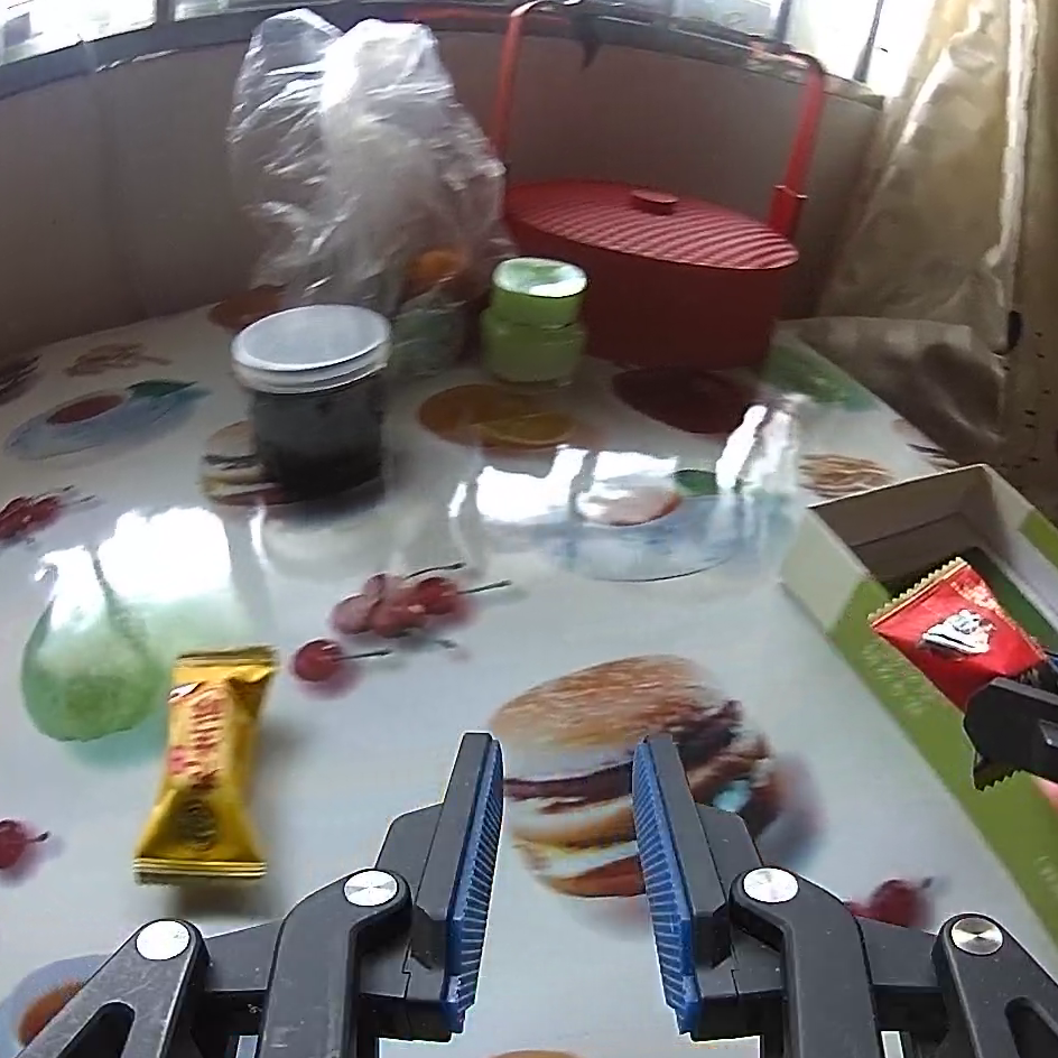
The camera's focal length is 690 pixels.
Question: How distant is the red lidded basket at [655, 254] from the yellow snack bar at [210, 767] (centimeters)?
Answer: 35.0

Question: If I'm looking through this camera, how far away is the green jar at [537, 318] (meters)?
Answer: 0.344

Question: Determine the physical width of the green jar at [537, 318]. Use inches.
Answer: 2.2

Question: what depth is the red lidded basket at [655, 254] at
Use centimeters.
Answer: 37.0

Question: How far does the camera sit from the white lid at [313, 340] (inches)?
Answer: 10.8

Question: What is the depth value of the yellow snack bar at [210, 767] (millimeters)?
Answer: 173

